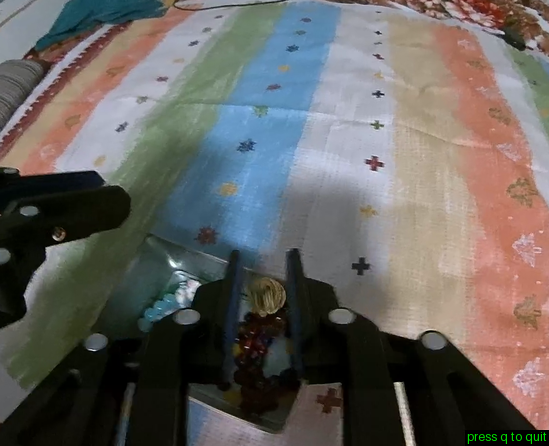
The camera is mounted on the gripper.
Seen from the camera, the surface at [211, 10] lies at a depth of fifty-four centimetres.
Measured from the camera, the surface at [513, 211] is twenty-five centimetres away.
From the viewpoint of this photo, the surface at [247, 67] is forty centimetres away.
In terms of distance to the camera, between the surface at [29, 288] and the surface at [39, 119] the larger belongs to the surface at [39, 119].
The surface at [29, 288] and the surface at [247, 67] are forty-two centimetres apart.
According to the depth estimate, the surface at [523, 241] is twenty-three centimetres from the camera.
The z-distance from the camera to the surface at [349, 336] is seven centimetres.
